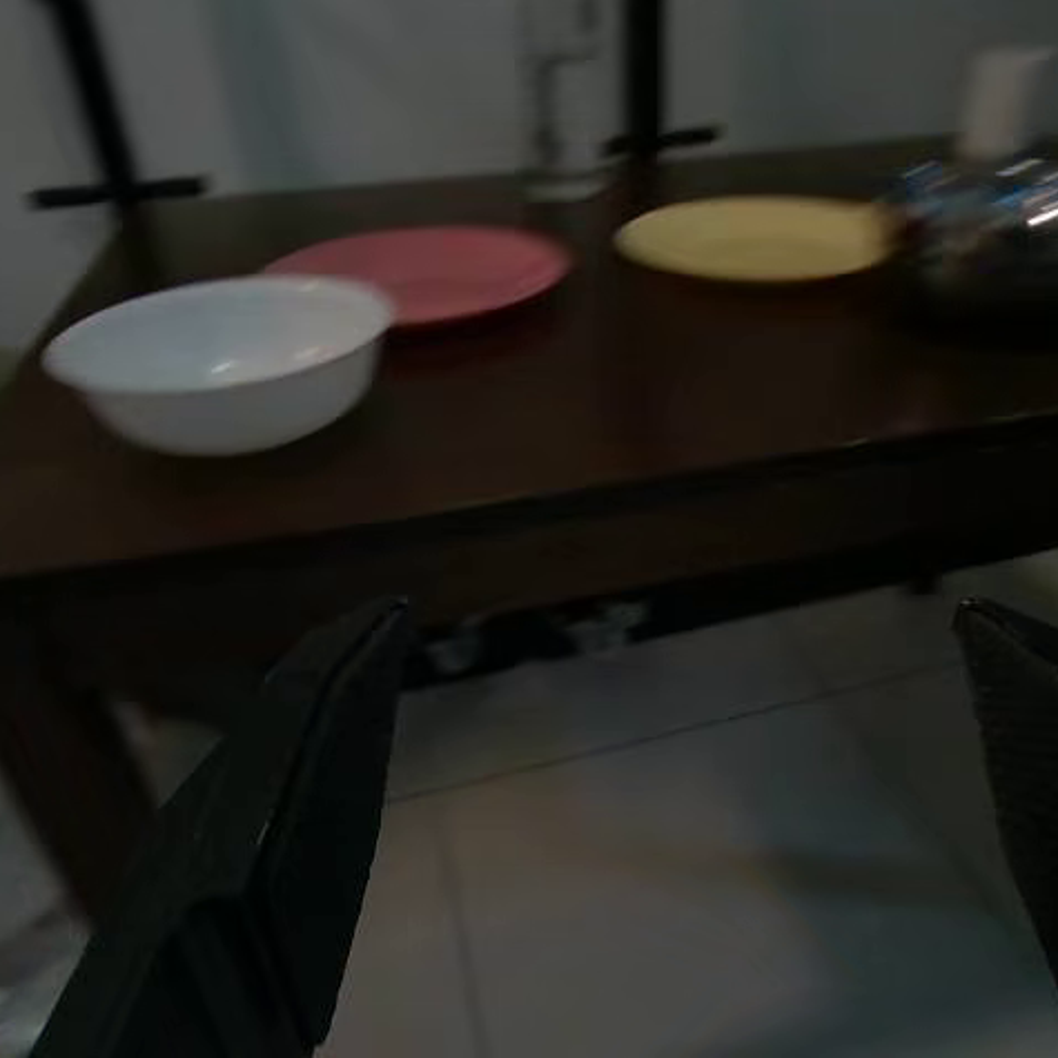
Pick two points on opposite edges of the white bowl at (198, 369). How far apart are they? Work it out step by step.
Real size ≈ 13.2 cm
Edges: (65, 384), (377, 351)
Size in the image = √((377 − 65)² + (384 − 351)²) = 314 px
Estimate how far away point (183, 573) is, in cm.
35.9
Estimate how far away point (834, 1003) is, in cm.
87.4
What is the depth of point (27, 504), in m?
0.396
